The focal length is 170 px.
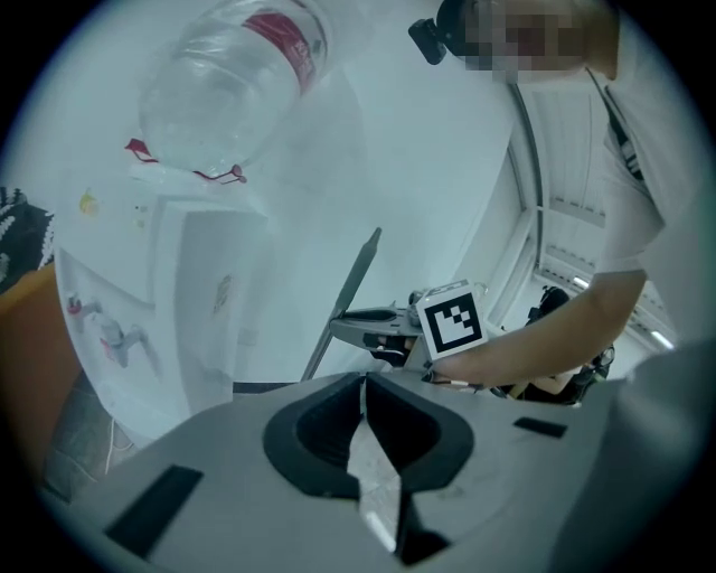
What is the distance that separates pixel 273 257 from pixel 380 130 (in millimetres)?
597

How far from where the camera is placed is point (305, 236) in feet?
1.750

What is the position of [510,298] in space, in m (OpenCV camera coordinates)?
(2.621, 0.215, 2.390)

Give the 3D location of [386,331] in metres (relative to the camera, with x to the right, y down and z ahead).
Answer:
(0.030, 0.053, 0.191)

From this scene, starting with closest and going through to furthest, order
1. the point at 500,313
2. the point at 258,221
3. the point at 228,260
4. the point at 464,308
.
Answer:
the point at 464,308, the point at 228,260, the point at 258,221, the point at 500,313

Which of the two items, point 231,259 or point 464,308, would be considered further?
point 231,259

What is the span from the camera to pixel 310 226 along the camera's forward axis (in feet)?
1.729

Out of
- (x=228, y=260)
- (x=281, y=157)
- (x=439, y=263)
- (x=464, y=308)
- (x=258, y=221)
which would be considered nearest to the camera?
(x=464, y=308)

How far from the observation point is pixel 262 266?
0.500 metres

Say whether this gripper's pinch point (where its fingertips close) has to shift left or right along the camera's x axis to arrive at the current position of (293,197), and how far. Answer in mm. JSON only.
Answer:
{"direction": "left", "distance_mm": 215}

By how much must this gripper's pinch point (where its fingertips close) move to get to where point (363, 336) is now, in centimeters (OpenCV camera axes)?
(-0.5, 0.9, 9.3)

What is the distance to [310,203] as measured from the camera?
1.627ft

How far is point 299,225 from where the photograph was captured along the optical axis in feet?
1.667

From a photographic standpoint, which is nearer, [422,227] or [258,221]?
[258,221]

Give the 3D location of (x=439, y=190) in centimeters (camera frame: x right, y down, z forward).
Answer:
(38.3, -46.9, 72.4)

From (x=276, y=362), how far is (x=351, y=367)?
455 millimetres

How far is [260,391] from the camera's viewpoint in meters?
0.690

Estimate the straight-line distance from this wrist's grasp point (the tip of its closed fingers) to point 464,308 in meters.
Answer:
0.109

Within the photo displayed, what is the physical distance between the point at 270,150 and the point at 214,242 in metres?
0.412

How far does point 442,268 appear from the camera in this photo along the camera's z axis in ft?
3.217

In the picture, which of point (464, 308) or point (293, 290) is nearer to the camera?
point (464, 308)

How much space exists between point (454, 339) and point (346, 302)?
14.3cm

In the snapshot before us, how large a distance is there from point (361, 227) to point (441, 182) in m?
0.495

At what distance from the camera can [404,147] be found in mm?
553

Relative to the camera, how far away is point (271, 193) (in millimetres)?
427

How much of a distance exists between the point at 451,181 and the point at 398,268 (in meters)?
0.544

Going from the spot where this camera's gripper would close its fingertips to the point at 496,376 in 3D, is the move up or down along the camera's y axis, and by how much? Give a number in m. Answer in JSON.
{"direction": "down", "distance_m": 0.059}
